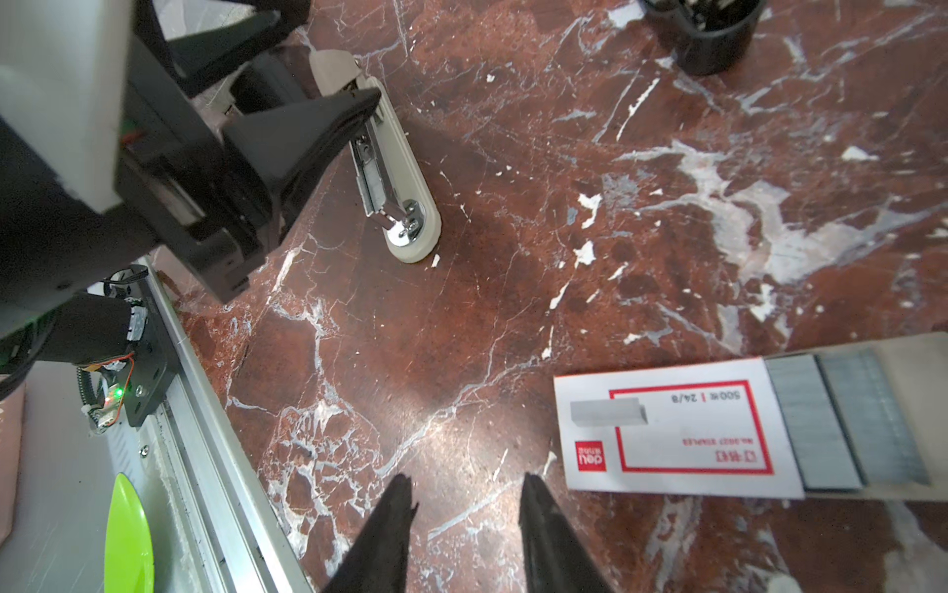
The gripper-frame move from the fingertips to the beige stapler at pixel <405, 169> is 3.3 cm to the left, 6.0 cm up and 16.3 cm forward.
I need to move sideways to line up with the staples at pixel <677, 432>, and the move is 7.6 cm to the right.
Counting only the direction the gripper points, the staples at pixel <677, 432> is ahead of the jaw tips by 2.1 cm.
